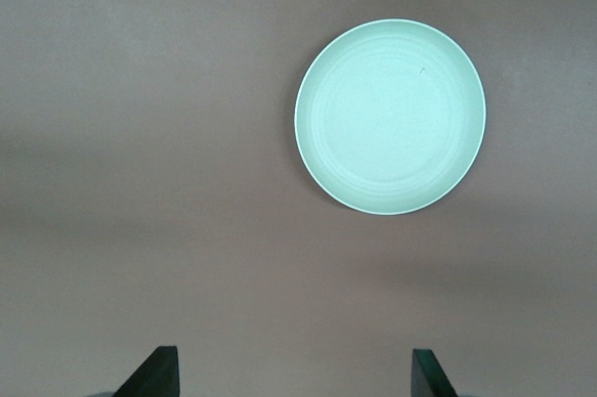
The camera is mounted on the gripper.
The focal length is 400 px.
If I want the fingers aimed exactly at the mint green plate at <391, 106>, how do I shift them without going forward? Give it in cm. right by 9.4; up by 15.1
